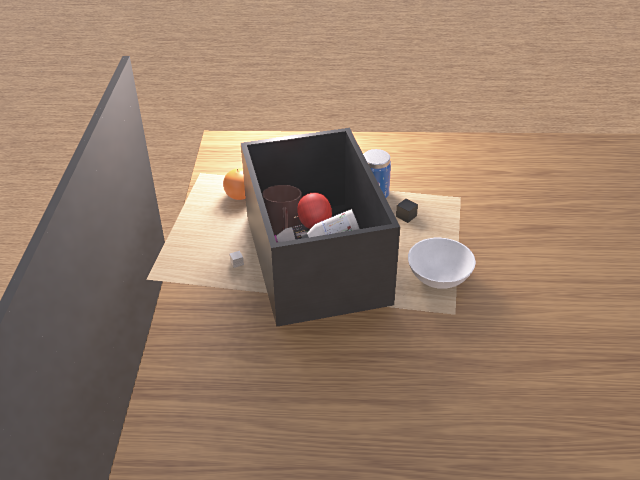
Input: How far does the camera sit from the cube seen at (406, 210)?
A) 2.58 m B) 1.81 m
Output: B
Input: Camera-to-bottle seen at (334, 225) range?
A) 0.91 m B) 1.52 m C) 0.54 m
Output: B
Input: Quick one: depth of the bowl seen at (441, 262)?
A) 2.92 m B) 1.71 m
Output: B
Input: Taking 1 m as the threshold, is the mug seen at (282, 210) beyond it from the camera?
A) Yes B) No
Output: A
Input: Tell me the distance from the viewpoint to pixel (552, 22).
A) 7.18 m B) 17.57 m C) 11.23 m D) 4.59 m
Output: D
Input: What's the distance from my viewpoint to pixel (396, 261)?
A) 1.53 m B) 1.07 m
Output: A
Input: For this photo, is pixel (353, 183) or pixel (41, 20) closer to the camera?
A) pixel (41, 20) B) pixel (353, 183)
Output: B
